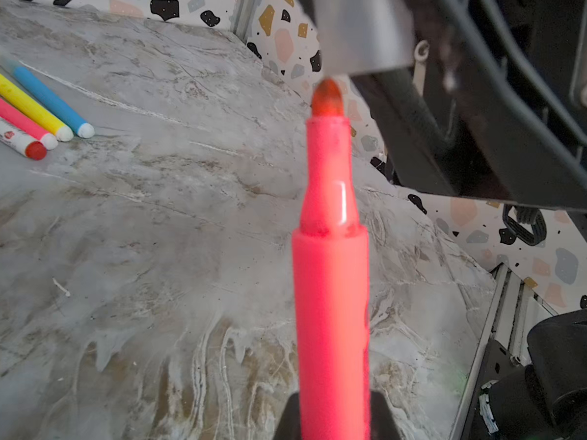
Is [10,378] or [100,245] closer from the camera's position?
[10,378]

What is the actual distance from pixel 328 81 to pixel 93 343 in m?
0.262

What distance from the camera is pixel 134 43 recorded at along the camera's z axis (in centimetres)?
53.8

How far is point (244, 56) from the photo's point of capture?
2.230 feet

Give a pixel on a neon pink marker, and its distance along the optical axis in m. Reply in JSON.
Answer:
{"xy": [331, 284], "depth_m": 0.057}

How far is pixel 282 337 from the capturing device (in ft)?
1.010

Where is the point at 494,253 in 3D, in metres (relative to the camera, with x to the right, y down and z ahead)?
(0.384, 0.060, 0.579)

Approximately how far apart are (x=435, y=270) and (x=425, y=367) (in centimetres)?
16.2

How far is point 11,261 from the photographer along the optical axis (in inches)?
10.69

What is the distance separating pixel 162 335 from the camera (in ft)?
0.896

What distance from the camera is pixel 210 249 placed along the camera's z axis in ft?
1.124

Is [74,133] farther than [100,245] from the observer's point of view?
Yes

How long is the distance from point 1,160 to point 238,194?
0.202 metres

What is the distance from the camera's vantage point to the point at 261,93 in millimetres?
609

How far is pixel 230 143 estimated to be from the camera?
471 millimetres

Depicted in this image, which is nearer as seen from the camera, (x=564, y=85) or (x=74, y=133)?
(x=564, y=85)

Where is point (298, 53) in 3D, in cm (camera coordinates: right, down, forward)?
(1.7, -33.3, 72.5)

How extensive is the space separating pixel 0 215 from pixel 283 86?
1.604ft
